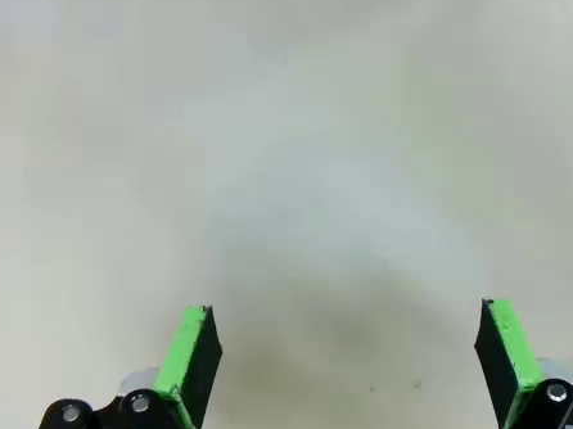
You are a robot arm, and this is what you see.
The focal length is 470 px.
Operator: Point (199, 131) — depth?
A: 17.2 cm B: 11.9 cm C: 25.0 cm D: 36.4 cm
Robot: C
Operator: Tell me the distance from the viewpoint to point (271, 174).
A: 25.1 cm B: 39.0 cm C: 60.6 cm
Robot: A
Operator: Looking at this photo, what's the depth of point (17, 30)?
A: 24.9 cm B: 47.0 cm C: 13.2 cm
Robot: A
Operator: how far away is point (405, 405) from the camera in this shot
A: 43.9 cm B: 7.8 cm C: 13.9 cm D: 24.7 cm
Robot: D
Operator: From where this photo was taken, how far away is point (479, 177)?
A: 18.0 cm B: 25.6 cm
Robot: B
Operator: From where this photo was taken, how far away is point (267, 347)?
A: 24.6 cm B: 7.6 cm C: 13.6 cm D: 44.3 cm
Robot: A
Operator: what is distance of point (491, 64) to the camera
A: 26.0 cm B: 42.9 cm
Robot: A
